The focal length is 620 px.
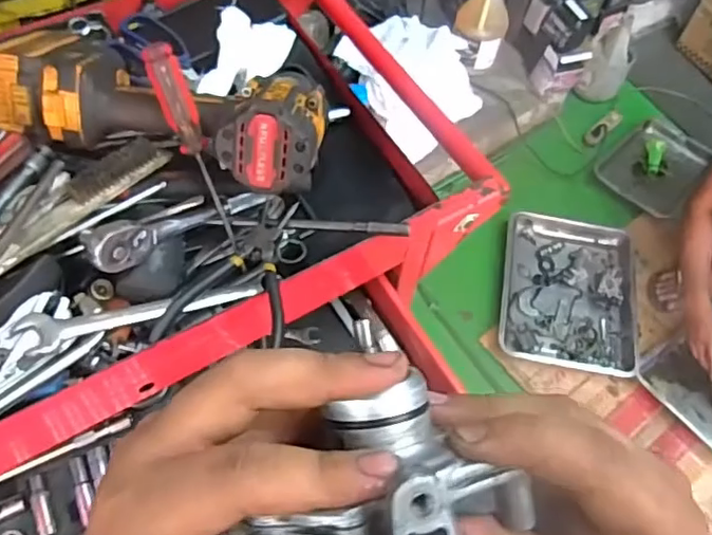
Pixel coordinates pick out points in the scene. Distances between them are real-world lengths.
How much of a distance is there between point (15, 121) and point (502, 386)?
126.4cm

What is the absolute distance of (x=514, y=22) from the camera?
1.872m

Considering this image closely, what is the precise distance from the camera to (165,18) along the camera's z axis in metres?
0.701

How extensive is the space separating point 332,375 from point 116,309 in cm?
36.6

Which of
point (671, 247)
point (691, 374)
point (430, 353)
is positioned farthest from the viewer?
point (671, 247)

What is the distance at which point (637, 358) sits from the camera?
150.5 centimetres

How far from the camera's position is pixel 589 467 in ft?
0.629

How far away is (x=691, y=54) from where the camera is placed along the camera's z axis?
2.086 metres

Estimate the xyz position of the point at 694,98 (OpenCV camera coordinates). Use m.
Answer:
(1.186, -0.590, 2.158)

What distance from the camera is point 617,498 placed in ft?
0.629

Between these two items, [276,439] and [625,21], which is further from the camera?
[625,21]

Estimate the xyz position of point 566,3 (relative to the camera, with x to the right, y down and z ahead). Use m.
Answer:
(0.576, -0.721, 1.684)

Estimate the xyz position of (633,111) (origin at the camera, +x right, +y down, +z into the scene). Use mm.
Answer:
(877, -493, 1949)

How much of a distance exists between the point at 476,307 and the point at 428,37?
701 millimetres

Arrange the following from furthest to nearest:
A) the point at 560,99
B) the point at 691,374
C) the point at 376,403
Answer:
the point at 560,99
the point at 691,374
the point at 376,403

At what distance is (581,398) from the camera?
1.488 meters

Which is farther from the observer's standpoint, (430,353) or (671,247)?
(671,247)

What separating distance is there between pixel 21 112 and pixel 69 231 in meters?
0.108

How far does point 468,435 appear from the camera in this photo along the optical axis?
0.200m

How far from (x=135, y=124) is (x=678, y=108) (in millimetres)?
2227

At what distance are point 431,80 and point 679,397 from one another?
1.018 m

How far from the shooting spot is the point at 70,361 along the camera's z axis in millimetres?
463

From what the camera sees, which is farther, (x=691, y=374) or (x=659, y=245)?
(x=659, y=245)
